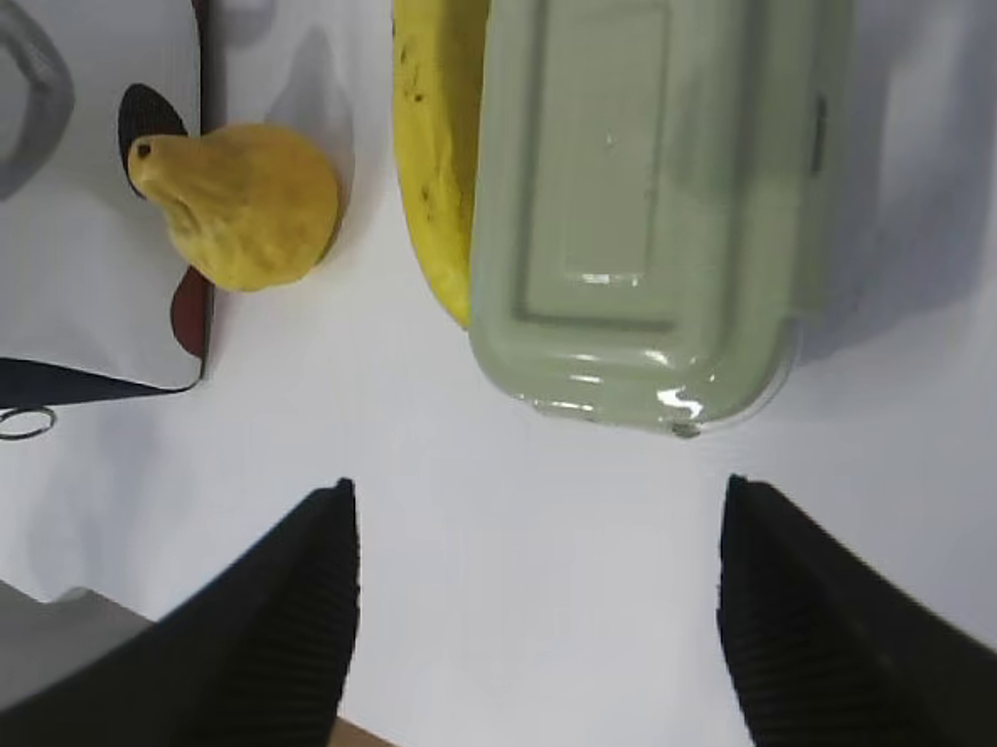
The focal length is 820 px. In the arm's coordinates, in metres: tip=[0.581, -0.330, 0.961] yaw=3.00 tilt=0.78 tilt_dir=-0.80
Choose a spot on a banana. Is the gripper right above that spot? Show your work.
Banana: pixel (440, 26)
Where the gripper would land: (846, 458)
Gap right in the picture: about -0.130 m
Gap up in the picture: about 0.150 m
Picture right, in the arm's axes = (cos(yaw), sin(yaw)) = (cos(3.00), sin(3.00)) = (-0.990, 0.141)
Picture up, in the arm's axes = (-sin(yaw), cos(yaw)) = (-0.141, -0.990)
Move = gap right * picture right + gap up * picture up = -0.130 * (-0.990, 0.141) + 0.150 * (-0.141, -0.990) = (0.108, -0.167) m
Target = tip + move = (0.581, -0.330) + (0.108, -0.167) = (0.689, -0.497) m
Length of the move = sqrt(0.108^2 + (-0.167)^2) = 0.199 m
Lined up (within 0.02 m)? 0.199 >= 0.02, so no
